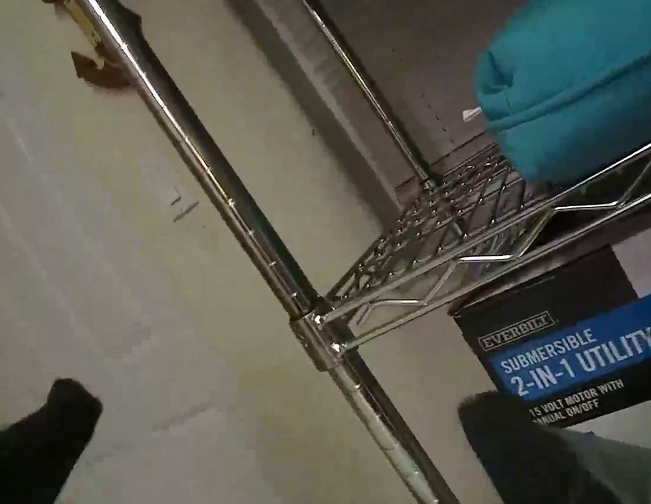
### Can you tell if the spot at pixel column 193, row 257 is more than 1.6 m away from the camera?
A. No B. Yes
A

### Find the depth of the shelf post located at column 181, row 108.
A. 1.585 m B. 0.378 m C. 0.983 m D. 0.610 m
B

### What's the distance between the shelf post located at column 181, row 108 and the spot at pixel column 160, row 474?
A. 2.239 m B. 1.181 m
B

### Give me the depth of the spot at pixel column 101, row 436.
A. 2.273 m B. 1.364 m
B

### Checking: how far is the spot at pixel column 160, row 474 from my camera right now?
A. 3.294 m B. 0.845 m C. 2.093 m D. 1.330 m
D

